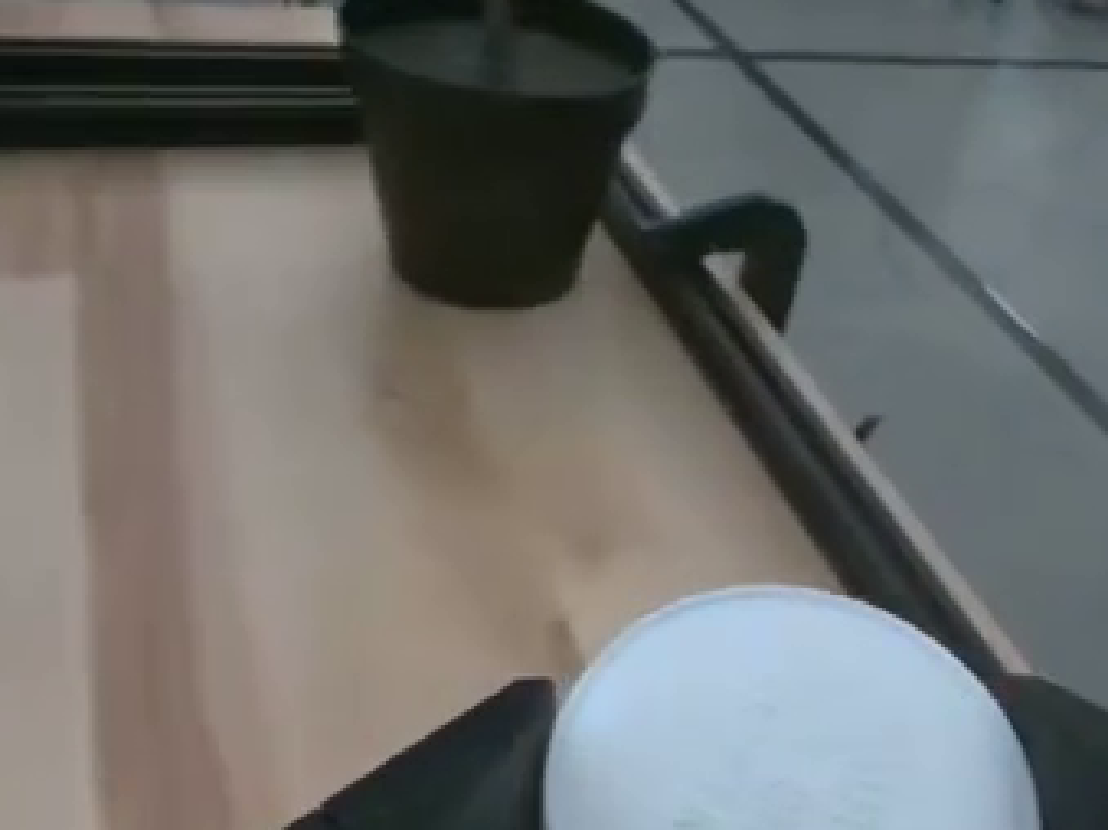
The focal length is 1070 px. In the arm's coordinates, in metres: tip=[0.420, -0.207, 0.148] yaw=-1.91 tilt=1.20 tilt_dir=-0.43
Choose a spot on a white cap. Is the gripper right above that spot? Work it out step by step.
White cap: at (792, 825)
Going straight down, the gripper lands at: (781, 719)
Offset right in the image ~ 0.000 m
Offset up in the image ~ -0.013 m
Image right, in the arm's axes = (cos(yaw), sin(yaw)) = (cos(-1.91), sin(-1.91)) = (-0.333, -0.943)
Image up, in the arm's axes = (-sin(yaw), cos(yaw)) = (0.943, -0.333)
Move = offset right * image right + offset up * image up = 0.000 * (-0.333, -0.943) + (-0.013) * (0.943, -0.333) = (-0.012, 0.004) m
Target = tip + move = (0.420, -0.207) + (-0.012, 0.004) = (0.408, -0.203) m
Length of the move = sqrt((-0.012)**2 + 0.004**2) = 0.013 m
Lined up (within 0.02 m)? 0.013 < 0.02, so yes
